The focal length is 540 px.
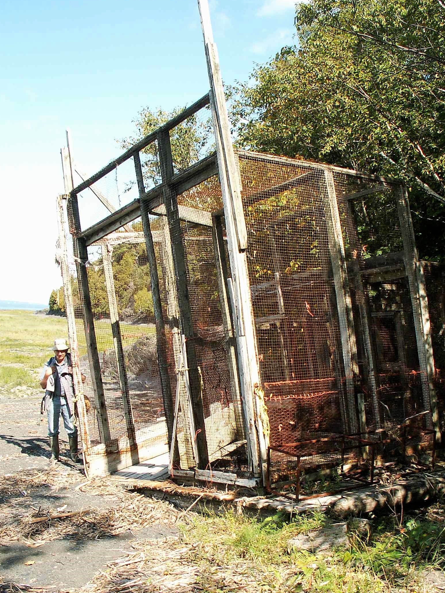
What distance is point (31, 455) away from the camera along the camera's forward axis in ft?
28.1

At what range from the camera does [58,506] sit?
19.7ft

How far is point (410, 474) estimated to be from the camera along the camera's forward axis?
5724 millimetres

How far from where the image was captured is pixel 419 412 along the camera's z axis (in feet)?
22.9

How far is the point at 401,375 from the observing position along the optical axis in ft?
23.5

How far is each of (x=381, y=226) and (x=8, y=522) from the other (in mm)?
6385

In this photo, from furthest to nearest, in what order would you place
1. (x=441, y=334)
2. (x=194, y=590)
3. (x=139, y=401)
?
(x=139, y=401) → (x=441, y=334) → (x=194, y=590)

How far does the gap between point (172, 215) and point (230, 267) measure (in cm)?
87

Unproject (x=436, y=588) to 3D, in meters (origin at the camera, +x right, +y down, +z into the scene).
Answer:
(1.39, 1.89, 3.46)

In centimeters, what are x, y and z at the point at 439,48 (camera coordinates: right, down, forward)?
(304, -346, 763)

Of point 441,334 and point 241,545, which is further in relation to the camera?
point 441,334

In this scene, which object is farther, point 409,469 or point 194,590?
point 409,469

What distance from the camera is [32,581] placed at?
4118 mm

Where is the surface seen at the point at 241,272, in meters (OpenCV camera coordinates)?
(0.17, -0.23, 5.02)

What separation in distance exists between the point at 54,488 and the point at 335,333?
13.0ft

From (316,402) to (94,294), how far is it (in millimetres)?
3854

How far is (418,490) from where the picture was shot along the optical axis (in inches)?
205

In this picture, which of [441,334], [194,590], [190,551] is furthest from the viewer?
[441,334]

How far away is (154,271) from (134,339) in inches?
149

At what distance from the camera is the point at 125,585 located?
12.8 ft

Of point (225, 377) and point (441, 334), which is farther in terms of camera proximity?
point (441, 334)

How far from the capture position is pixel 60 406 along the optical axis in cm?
824

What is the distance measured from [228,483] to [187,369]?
129 centimetres
